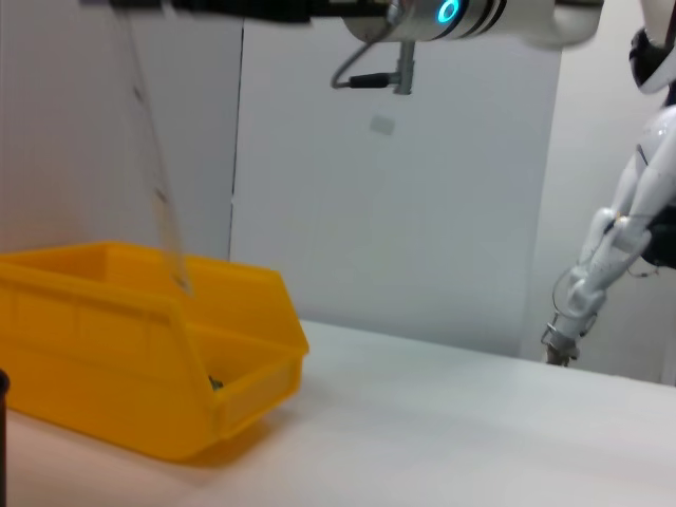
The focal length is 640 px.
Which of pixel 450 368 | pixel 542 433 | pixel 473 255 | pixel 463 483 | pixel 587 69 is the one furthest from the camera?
pixel 587 69

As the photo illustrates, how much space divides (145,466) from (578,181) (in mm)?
2237

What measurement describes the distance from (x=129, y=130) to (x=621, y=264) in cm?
153.0

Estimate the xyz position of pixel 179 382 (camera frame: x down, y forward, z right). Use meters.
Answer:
(0.083, 0.425, -0.100)

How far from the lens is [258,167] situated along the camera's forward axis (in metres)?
0.856

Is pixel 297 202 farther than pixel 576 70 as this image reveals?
No

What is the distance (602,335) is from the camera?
2374 millimetres

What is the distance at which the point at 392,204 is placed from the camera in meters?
0.819

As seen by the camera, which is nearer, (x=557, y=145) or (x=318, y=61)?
(x=318, y=61)

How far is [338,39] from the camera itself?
0.808m

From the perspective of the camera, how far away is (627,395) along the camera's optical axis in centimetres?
66.9

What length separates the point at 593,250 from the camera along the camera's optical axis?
1927mm

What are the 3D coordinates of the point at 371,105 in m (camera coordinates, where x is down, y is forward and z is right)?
(-0.190, 0.809, 0.051)

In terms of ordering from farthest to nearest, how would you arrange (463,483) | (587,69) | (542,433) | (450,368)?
1. (587,69)
2. (450,368)
3. (542,433)
4. (463,483)

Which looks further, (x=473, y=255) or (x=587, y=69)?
(x=587, y=69)

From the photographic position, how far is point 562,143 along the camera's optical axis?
7.805 ft

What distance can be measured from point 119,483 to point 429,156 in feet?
1.751

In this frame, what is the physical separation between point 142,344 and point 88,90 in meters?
0.263

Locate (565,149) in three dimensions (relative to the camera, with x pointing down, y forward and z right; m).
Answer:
(-0.394, 2.378, 0.860)

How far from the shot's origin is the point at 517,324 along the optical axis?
2.646 ft

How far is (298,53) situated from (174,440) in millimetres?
547

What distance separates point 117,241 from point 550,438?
44.0 cm

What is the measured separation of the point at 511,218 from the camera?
788mm
